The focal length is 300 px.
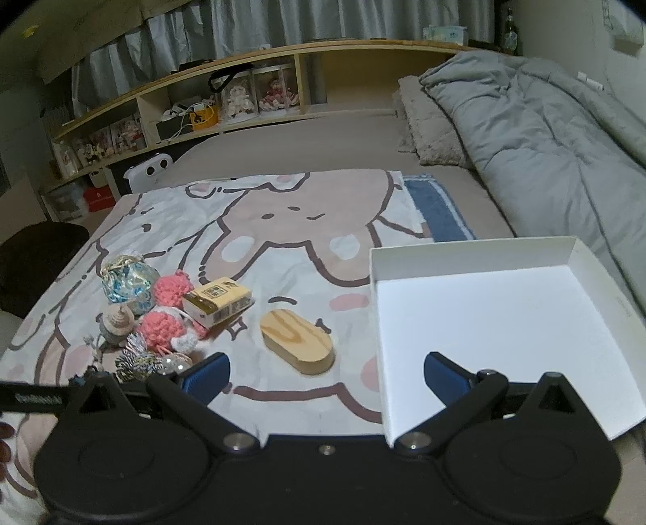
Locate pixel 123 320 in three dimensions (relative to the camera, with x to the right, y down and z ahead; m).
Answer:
(-0.259, 0.051, 0.309)

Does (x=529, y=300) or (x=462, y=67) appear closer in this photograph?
(x=529, y=300)

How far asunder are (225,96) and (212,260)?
96.2 cm

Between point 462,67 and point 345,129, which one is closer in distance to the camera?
point 462,67

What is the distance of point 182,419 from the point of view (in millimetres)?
61

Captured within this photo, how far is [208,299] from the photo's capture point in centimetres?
33.2

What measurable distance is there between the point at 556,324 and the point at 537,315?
0.03 m

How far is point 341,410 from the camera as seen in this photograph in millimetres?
259

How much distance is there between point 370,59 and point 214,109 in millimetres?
709

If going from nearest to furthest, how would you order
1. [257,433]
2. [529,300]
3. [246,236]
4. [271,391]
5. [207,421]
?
[207,421] < [257,433] < [271,391] < [529,300] < [246,236]

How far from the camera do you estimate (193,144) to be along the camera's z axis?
110.9 cm

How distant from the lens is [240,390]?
11.09 inches

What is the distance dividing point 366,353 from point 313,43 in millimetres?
1044

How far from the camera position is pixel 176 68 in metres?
1.07

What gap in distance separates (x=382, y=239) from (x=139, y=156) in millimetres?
1295

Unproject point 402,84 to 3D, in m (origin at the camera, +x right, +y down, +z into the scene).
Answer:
(0.238, -0.642, 0.814)

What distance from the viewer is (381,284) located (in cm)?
37.1

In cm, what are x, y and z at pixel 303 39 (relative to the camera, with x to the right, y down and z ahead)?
(-11.8, -108.4, 102.6)

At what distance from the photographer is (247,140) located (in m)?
0.92

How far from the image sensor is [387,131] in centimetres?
87.9

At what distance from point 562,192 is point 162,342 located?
0.62 meters

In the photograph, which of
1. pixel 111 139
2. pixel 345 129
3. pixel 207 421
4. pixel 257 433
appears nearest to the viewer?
pixel 207 421

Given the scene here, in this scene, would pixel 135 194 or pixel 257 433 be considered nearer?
pixel 257 433
